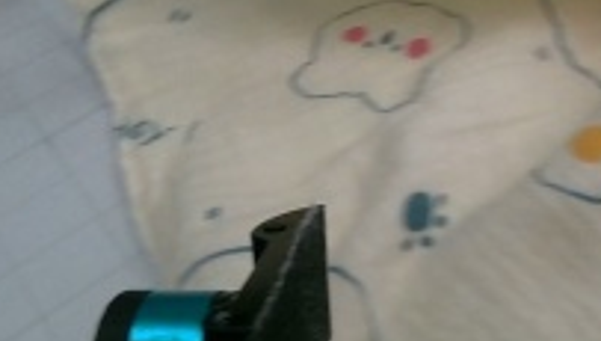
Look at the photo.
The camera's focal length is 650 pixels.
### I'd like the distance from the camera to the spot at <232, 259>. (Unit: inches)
6.6 inches

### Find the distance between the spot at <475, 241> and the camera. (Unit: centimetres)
15.5 centimetres

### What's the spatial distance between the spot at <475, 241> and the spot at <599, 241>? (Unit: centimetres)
3.0 centimetres

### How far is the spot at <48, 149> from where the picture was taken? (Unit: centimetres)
21.0 centimetres

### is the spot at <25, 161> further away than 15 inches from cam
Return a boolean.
false

